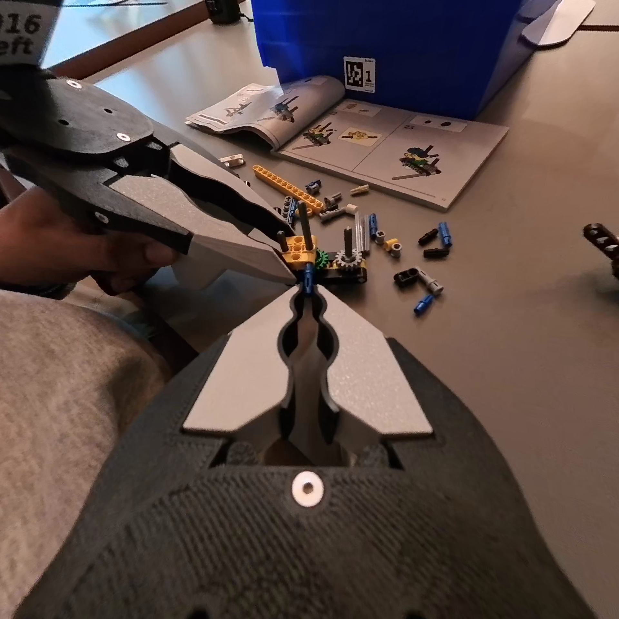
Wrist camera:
**So how far away from us is the spot at pixel (263, 328) in this picture? Reply in plain English.**
Depth: 0.098 m.

**Give an estimate of the distance between the spot at pixel (288, 376) and the spot at pixel (64, 257). Reply in plain English.**
Close to 0.158 m.

**Tell me the distance from the viewpoint to the spot at pixel (372, 261). Reply in plain English.**
Close to 0.193 m.

**In this image, is the spot at pixel (64, 257) over 0.21 m away from the camera? Answer yes or no.**
No.

**Does the spot at pixel (288, 376) or the spot at pixel (201, 316) sit farther from the camera? Reply in plain English.**
I'd go with the spot at pixel (201, 316).

**Compute the depth of the spot at pixel (598, 365) in camera coordinates. Reply in plain English.**
Somewhere near 0.135 m.

**Roughly how far is the spot at pixel (598, 365) from the spot at pixel (201, 316) in the actual scene? Reply in plain English.**
About 0.237 m, straight-line.

**Q: distance between the spot at pixel (372, 261) and the spot at pixel (263, 328)? Reply in plain English.**
Approximately 0.122 m.

